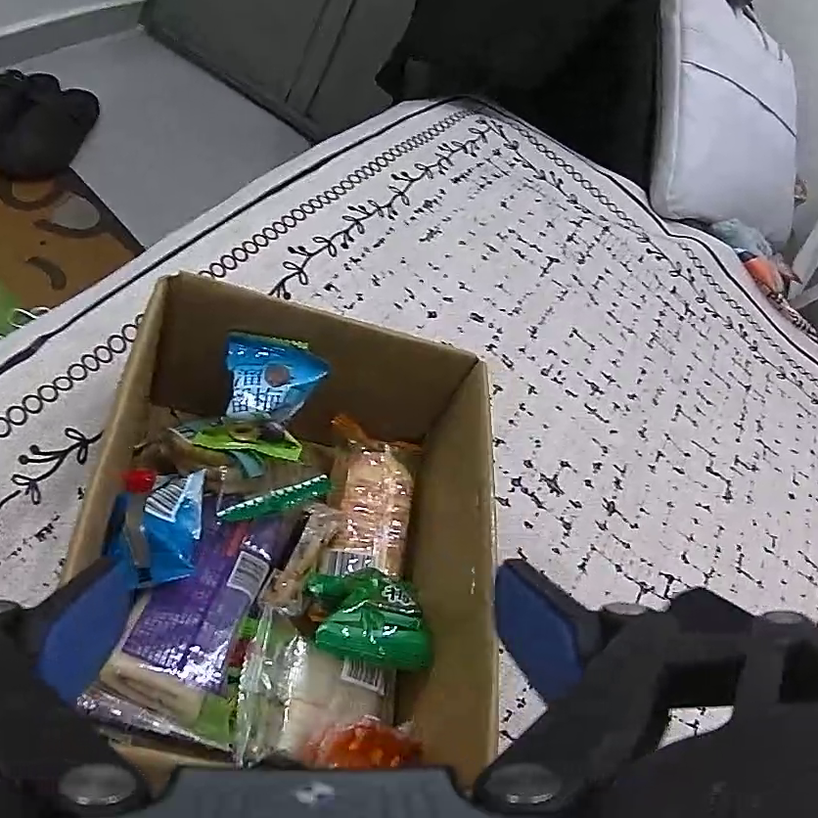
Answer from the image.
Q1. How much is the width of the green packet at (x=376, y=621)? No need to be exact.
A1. Approx. 4 cm

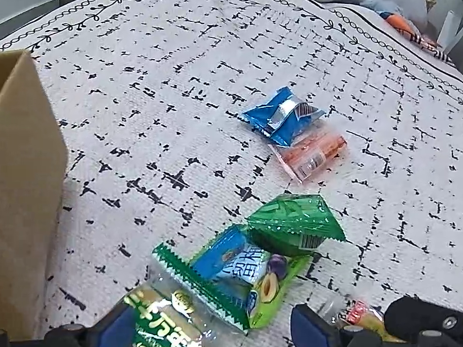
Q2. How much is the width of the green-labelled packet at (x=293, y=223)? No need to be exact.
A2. Approx. 4 cm

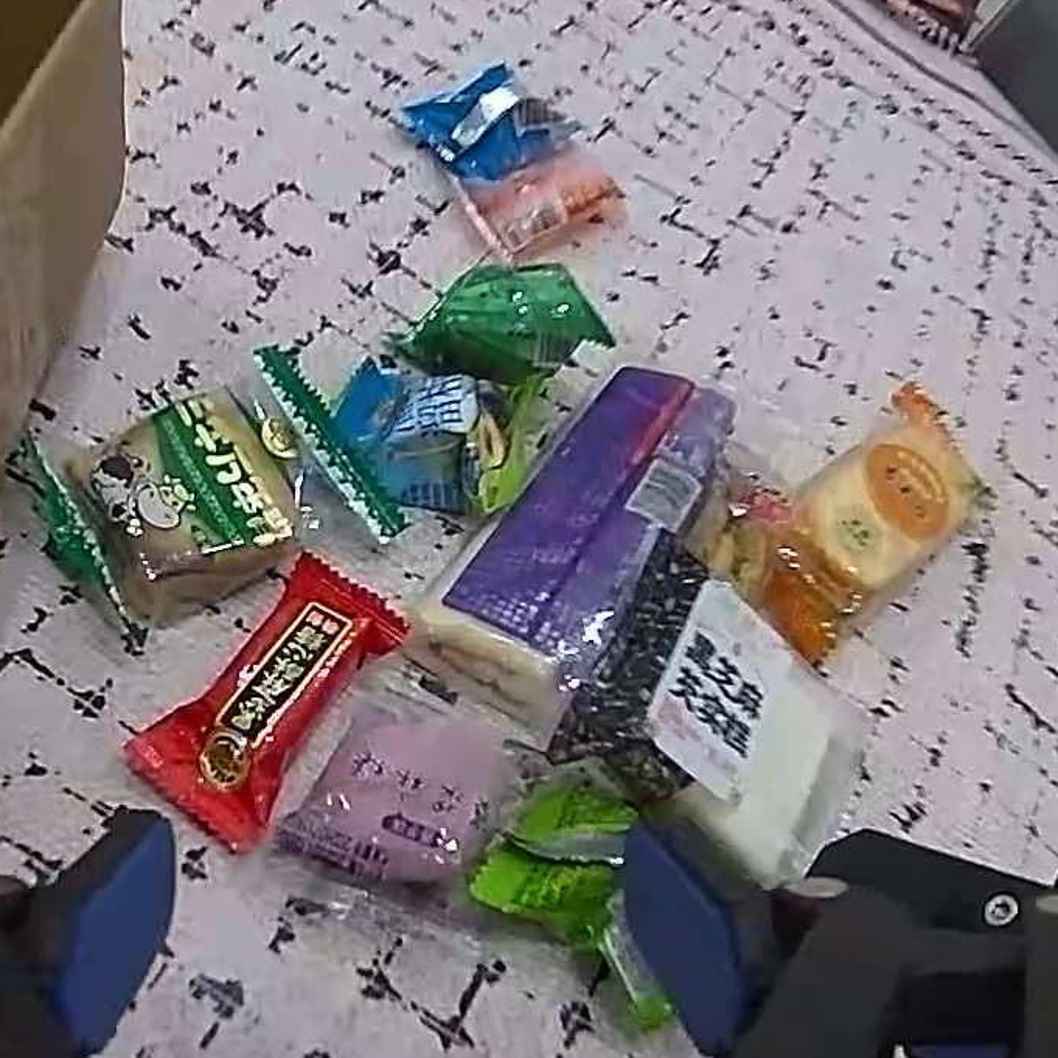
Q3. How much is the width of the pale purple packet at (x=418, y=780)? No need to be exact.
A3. Approx. 4 cm

